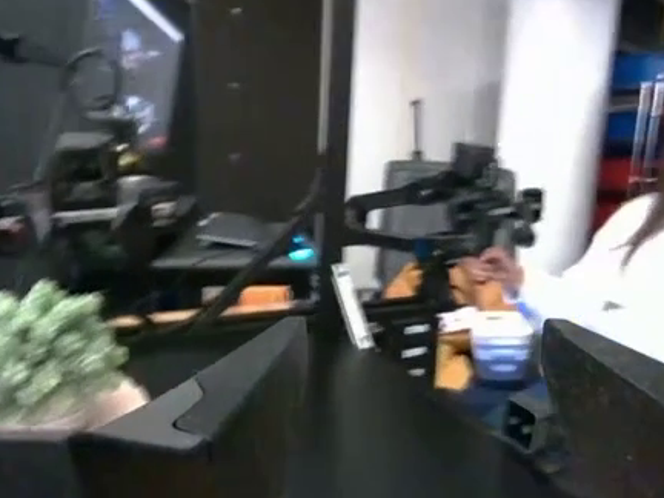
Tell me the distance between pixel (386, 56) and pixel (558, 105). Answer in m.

Looks like 1.062 metres.

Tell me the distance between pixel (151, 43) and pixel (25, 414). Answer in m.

Looks like 1.061 metres.

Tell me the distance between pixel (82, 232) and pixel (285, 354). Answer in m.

Looks like 0.547 metres.

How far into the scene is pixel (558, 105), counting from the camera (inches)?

Around 110.2 inches.

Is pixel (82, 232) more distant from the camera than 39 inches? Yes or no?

No

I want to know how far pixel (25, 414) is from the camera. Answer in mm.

It's about 431 millimetres away.

